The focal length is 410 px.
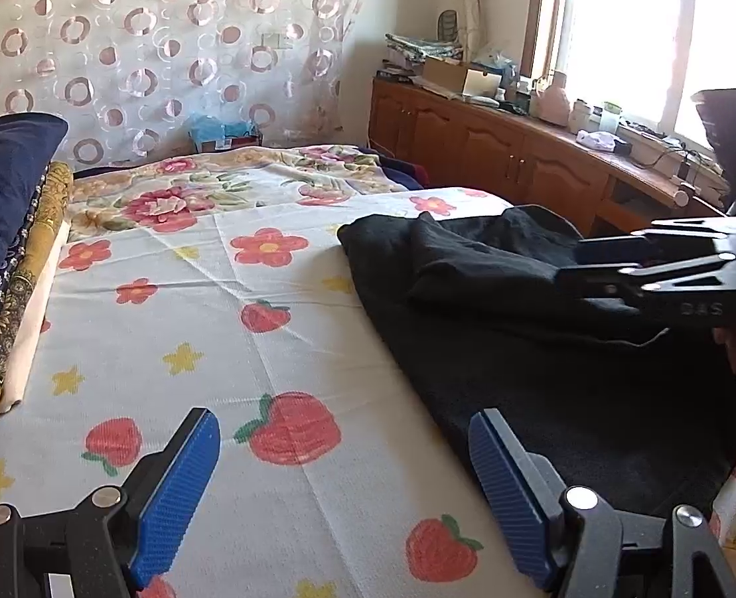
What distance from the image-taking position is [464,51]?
1843 mm

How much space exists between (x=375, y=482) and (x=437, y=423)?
5.1 cm

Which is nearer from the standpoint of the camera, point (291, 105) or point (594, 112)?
point (594, 112)

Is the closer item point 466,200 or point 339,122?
point 466,200

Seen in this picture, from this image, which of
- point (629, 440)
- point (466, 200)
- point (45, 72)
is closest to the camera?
point (629, 440)

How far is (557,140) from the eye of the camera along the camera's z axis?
1254mm

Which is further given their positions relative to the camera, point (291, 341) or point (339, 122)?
point (339, 122)

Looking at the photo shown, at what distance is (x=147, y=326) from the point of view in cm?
24.9

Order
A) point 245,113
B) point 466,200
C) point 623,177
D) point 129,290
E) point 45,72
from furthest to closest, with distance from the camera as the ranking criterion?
point 245,113 > point 45,72 > point 623,177 > point 466,200 > point 129,290

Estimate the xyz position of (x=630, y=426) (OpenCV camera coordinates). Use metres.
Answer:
(0.168, 0.078, 0.212)

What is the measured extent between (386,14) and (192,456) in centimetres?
243.6

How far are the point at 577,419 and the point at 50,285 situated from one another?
15.87 inches

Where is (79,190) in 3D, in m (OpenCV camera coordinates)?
(-0.896, -0.350, 1.023)

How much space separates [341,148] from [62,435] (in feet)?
4.854

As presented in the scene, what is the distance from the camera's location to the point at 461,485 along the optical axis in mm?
186

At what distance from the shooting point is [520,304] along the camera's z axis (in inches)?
10.21

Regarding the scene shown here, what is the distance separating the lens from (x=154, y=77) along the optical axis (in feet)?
5.066

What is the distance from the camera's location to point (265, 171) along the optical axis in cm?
123.0

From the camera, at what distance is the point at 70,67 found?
127.8 centimetres

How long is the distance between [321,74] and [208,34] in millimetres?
640

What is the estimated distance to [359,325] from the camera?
279 mm

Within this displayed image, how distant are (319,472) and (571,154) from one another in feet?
4.559

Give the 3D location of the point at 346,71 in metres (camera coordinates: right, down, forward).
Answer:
(-0.104, -1.244, 1.994)
